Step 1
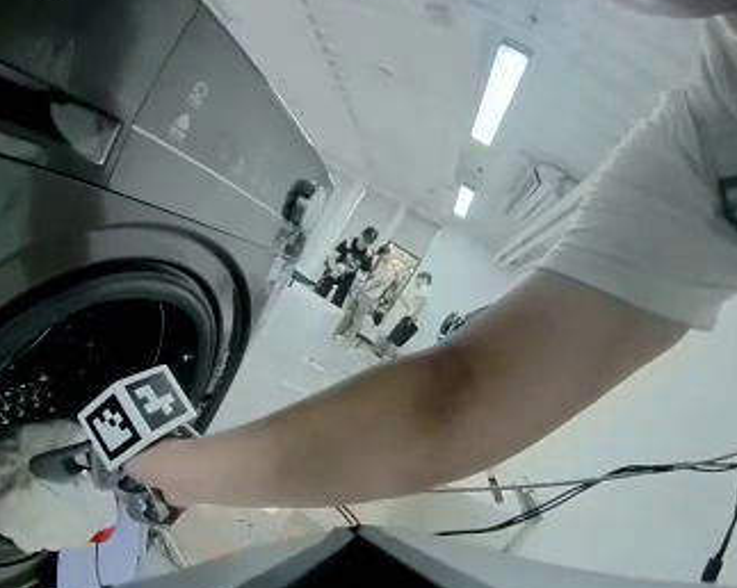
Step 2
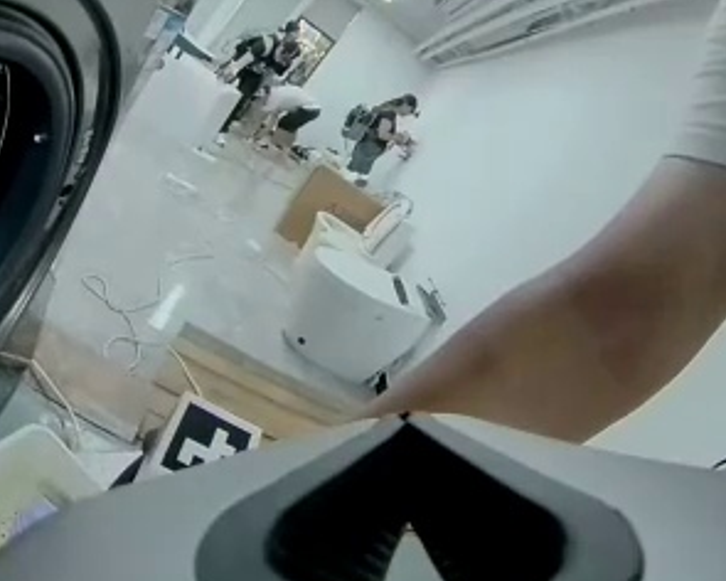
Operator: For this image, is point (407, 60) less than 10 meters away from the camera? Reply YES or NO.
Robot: YES
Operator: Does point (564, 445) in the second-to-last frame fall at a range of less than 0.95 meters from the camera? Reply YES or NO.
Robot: NO
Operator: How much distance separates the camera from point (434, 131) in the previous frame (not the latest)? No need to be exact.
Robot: ~3.7 meters
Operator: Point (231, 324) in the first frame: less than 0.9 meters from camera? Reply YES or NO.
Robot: YES
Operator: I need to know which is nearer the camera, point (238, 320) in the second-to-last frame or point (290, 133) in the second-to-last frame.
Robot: Point (290, 133) in the second-to-last frame
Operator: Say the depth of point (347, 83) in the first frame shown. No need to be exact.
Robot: ~3.7 meters
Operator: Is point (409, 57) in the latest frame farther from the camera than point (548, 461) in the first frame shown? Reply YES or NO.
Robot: YES
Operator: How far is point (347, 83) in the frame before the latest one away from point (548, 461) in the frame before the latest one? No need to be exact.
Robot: ~4.0 meters
